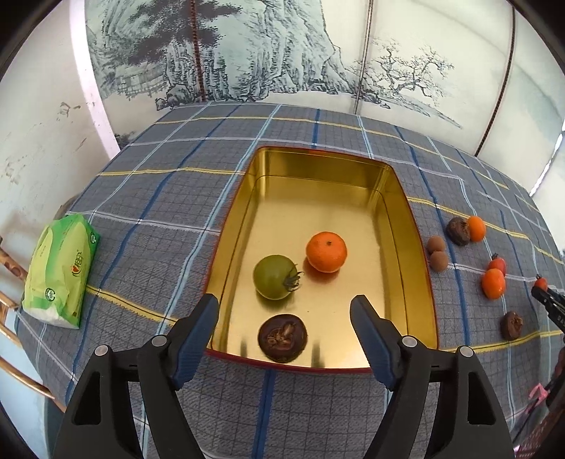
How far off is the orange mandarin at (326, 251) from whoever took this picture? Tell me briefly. I'd estimate 18.8 cm.
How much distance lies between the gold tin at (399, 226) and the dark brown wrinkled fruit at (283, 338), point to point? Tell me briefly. Roughly 17.3 cm in a straight line.
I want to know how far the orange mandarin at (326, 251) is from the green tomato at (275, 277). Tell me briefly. Estimated: 5.2 cm.
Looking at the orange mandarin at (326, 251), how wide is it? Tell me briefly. 3.9 cm, roughly.
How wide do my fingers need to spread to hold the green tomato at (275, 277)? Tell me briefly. I'd put it at 3.8 cm.
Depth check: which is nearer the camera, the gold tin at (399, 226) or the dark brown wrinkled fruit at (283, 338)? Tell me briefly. The dark brown wrinkled fruit is closer.
